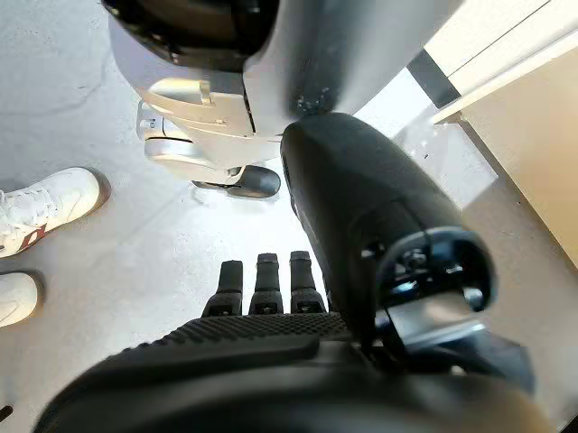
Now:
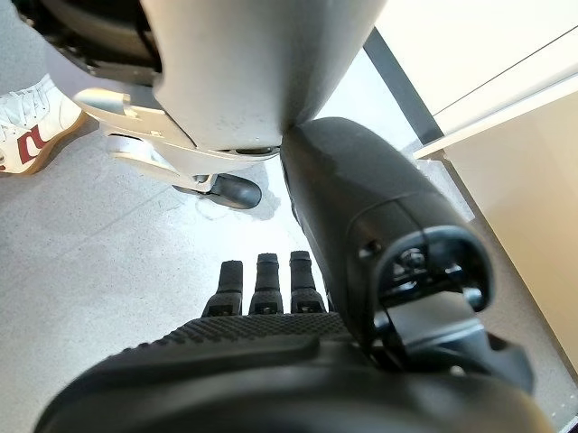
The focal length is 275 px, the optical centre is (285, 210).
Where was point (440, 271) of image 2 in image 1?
on the gripper
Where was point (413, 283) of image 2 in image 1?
on the gripper
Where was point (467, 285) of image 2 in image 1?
on the gripper
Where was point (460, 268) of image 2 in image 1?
on the gripper
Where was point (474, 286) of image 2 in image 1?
on the gripper
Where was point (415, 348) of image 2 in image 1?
on the gripper
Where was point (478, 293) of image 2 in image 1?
on the gripper
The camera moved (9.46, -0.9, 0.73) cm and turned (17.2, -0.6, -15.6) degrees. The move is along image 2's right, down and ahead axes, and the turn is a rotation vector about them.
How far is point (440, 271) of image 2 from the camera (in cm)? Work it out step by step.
Same point in image 1: it moves with the camera, so can't triangulate
Depth ≈ 5.2 cm
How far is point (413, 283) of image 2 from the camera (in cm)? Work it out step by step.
Same point in image 1: it moves with the camera, so can't triangulate
Depth ≈ 5.1 cm
